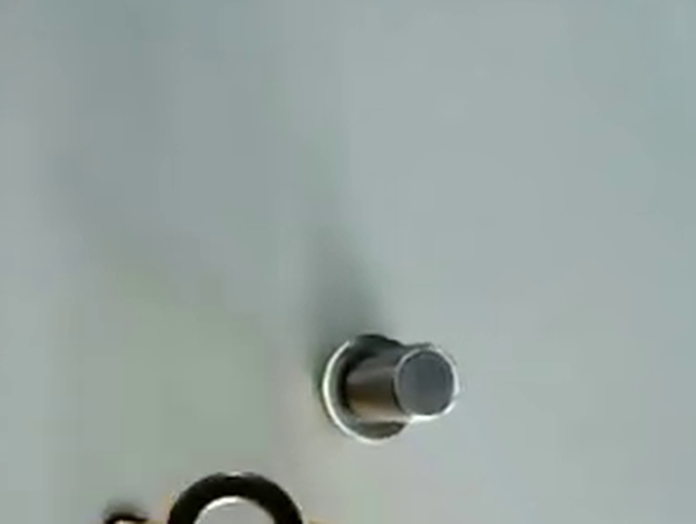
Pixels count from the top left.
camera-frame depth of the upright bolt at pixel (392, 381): 115 mm
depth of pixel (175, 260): 176 mm
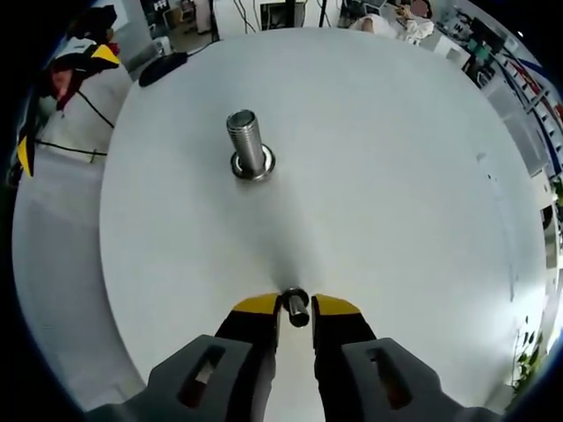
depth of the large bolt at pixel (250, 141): 108 mm
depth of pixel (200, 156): 166 mm
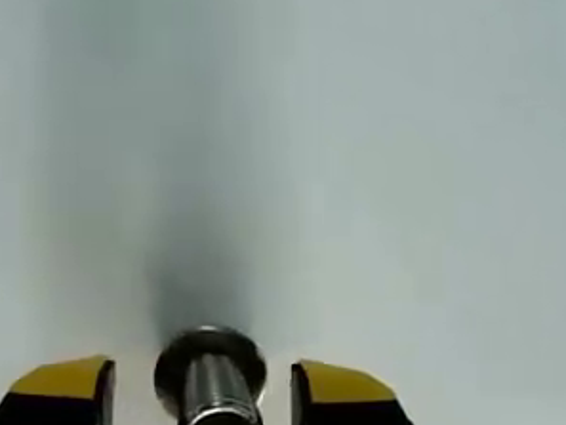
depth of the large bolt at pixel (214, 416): 78 mm
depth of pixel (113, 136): 143 mm
